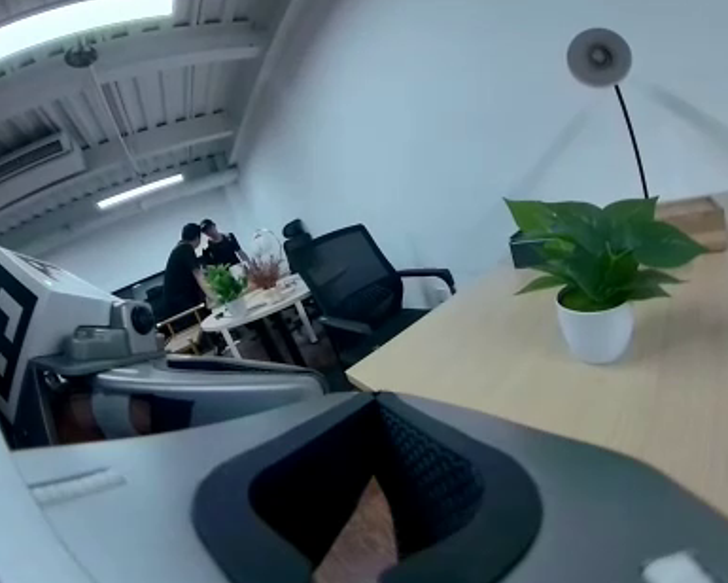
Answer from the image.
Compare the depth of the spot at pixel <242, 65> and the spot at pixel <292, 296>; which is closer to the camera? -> The spot at pixel <292, 296>.
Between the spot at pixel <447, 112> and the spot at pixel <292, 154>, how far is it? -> 1.70 m.
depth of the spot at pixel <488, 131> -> 1.00 m.
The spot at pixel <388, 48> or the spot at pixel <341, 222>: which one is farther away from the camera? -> The spot at pixel <341, 222>.
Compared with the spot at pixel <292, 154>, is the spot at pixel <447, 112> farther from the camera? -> No.
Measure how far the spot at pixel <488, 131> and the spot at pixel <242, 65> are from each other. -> 2.54 m.
